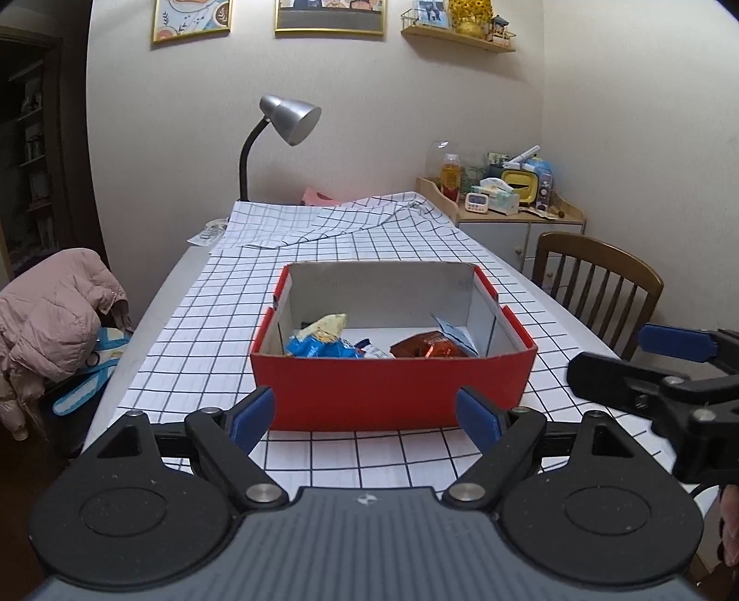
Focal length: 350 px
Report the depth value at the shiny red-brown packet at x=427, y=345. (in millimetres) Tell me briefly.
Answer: The shiny red-brown packet at x=427, y=345 sits about 413 mm away.
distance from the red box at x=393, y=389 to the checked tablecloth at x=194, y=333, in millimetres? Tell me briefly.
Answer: roughly 366 mm
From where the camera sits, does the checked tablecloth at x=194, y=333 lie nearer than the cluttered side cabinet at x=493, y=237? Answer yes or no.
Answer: yes
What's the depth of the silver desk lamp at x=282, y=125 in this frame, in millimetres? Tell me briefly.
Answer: It's 845 mm away.
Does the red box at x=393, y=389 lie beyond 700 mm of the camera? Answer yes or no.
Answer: no
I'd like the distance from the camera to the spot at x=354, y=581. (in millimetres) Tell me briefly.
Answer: About 39 mm from the camera.
